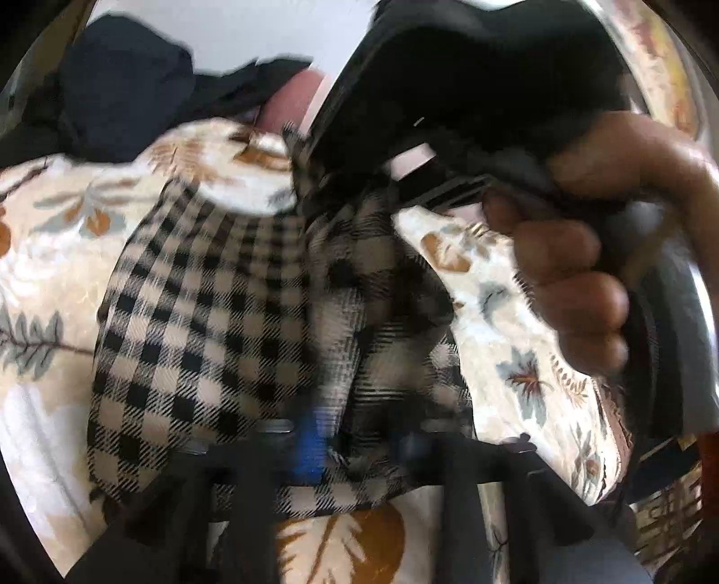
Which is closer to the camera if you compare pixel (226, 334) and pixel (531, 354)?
Pixel (226, 334)

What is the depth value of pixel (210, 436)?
4.9 inches

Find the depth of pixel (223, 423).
5.2 inches

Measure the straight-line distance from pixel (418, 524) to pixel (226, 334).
7.2 inches

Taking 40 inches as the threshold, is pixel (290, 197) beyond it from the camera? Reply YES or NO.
NO

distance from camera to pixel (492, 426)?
10.1 inches

